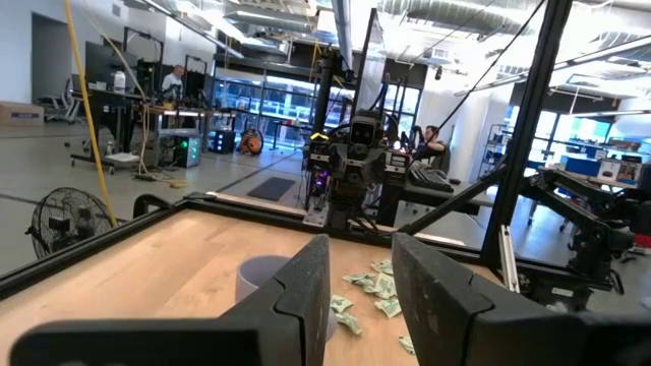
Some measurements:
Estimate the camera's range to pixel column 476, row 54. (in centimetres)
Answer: 456.9 cm
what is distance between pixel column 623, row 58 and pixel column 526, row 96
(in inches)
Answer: 181.1 in
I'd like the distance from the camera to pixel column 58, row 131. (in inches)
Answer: 213.2 in
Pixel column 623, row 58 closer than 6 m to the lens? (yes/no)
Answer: yes
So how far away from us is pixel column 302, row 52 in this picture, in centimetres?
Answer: 531.6 cm
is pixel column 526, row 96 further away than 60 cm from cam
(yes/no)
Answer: yes
